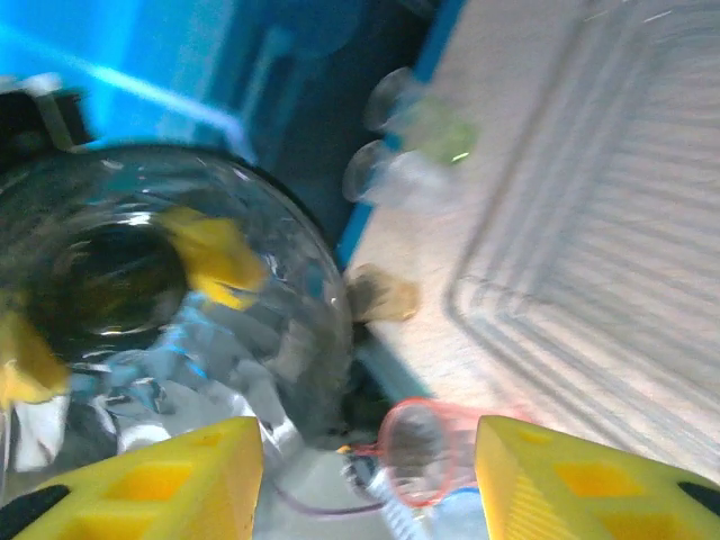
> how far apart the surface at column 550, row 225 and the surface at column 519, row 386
16.9 centimeters
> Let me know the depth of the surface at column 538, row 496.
6.2 centimeters
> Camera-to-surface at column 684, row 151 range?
36.6 centimeters
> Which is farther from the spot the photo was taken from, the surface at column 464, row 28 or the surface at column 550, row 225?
the surface at column 464, row 28
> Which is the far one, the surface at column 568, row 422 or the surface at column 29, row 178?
the surface at column 568, row 422
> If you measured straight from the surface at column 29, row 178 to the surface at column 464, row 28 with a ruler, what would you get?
64.1 centimeters
